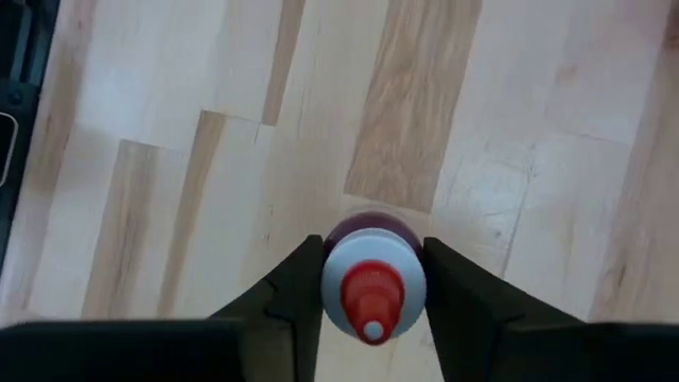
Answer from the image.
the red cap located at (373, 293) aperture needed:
0.5 in.
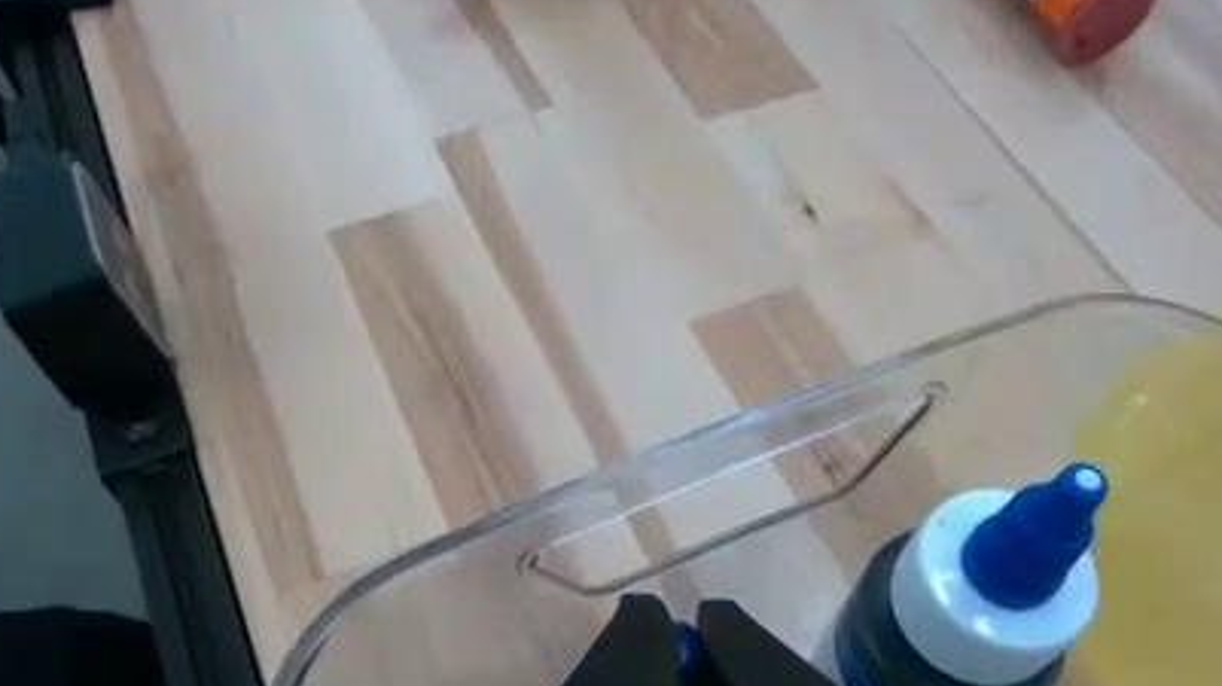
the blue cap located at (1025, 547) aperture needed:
0.5 in.
